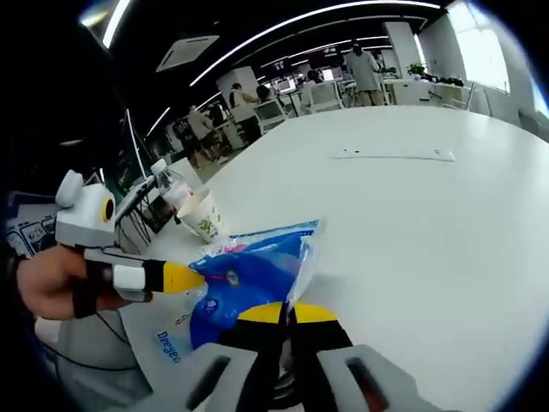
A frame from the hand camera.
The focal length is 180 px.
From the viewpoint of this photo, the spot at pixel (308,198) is 317 mm away.
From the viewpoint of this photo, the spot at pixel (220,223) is 315 mm away.
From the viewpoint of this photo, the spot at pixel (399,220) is 207 mm away.
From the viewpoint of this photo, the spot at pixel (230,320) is 125 mm away.
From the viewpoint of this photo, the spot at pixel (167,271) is 137 mm away.
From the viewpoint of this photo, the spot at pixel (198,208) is 273 mm away.
